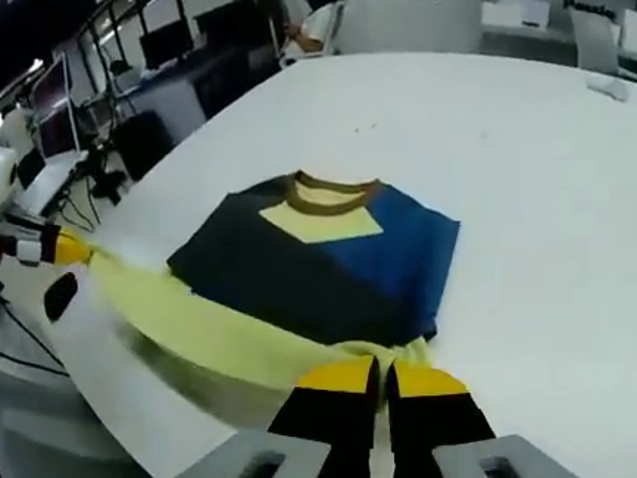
point 390,244 z-depth (meters) ... 0.332
far object point 408,61 vs point 508,56 ... point 508,56
3D distance between point 508,56 and point 300,62 (meters) ... 1.817
depth of point 459,231 (meters) ... 0.323
closest between point 317,113 and point 300,62 ... point 317,113
